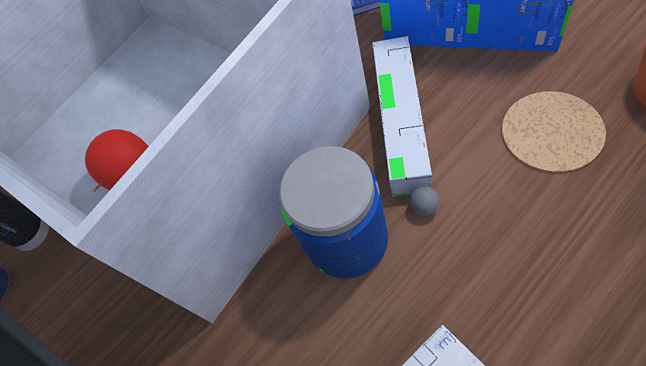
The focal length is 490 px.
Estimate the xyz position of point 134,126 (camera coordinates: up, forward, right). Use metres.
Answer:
(0.073, 0.638, -0.247)

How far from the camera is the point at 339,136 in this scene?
0.547 metres

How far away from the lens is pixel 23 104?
64.0 cm

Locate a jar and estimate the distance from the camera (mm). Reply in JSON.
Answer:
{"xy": [335, 210], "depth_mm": 391}

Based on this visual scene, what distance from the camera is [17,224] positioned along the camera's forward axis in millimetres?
547

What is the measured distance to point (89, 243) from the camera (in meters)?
0.314

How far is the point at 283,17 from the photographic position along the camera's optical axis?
1.229ft

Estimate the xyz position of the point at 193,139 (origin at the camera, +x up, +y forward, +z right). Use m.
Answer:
(0.031, 0.351, -0.094)

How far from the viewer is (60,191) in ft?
2.005

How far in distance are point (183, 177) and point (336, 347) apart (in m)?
0.220

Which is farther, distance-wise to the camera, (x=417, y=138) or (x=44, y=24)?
(x=44, y=24)

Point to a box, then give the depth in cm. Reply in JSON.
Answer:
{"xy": [401, 117], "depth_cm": 52.0}

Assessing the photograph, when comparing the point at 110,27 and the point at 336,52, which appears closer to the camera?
the point at 336,52

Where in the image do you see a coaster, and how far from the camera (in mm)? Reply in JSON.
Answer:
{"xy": [553, 132], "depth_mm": 516}

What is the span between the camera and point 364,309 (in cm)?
47.2

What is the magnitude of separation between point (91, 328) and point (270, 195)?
24.4 centimetres

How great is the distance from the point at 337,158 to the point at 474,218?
171 mm

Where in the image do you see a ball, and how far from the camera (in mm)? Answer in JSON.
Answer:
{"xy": [424, 200], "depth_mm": 482}

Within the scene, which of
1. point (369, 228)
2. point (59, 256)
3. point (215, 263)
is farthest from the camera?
point (59, 256)

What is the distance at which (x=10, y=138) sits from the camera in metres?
0.645

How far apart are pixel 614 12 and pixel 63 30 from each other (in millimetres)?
689
